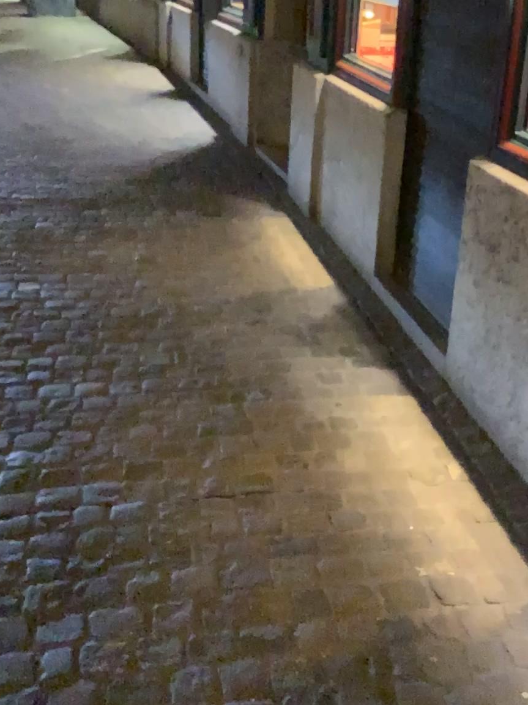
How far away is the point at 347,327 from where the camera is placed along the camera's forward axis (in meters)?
3.68

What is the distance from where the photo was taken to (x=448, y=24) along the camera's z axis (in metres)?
3.39

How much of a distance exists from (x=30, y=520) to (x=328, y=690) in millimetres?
902

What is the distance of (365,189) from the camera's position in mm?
4172

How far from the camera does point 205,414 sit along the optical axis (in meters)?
2.99

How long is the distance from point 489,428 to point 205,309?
1.34 meters

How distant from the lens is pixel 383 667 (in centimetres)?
198

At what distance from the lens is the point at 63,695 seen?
6.28 feet

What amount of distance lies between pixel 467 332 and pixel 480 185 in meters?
0.47

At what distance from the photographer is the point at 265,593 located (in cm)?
220

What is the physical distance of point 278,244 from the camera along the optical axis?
4583 millimetres

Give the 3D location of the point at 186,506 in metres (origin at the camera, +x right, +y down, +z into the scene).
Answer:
(-0.19, 0.39, 2.52)

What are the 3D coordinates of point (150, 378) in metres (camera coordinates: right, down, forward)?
(-0.37, 0.08, 3.21)

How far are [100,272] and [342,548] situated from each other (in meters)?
2.12

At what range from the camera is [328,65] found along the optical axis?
4.76 meters

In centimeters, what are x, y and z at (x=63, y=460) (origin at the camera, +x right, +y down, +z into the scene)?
(-54, 29, 271)
